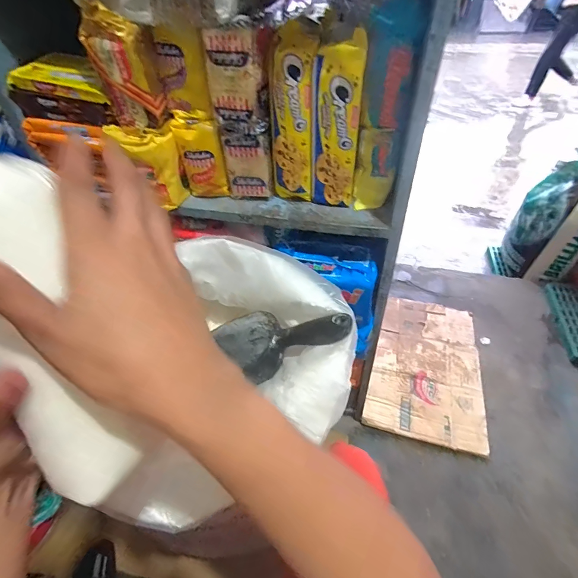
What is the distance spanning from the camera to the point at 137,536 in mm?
743

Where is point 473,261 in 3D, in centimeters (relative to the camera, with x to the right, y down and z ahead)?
(82.9, -12.1, 155.3)

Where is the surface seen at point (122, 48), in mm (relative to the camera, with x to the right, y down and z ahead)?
(-182, -262, 378)

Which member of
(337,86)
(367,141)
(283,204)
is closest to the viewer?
(337,86)

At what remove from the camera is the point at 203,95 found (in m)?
0.426

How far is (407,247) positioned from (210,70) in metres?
1.419

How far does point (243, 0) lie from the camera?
0.381 m

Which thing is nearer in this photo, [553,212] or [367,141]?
[367,141]

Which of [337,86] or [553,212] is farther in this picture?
[553,212]

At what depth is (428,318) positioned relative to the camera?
1150 mm

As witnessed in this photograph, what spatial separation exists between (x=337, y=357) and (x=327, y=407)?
0.052 metres

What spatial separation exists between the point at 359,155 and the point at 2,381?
0.439 meters

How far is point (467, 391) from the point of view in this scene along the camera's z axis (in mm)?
957

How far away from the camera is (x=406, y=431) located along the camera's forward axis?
2.858 feet

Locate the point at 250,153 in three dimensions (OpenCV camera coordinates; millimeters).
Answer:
(-53, -183, 468)

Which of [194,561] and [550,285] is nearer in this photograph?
[194,561]

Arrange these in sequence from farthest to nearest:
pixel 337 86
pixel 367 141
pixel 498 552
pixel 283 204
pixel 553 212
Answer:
1. pixel 553 212
2. pixel 498 552
3. pixel 283 204
4. pixel 367 141
5. pixel 337 86

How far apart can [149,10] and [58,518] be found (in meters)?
0.793

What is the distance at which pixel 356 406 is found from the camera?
2.819 feet

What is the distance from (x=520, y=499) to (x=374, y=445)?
12.62 inches

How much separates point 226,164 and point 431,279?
1022 millimetres

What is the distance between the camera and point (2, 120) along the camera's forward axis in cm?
47.7

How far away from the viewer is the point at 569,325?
1079 millimetres
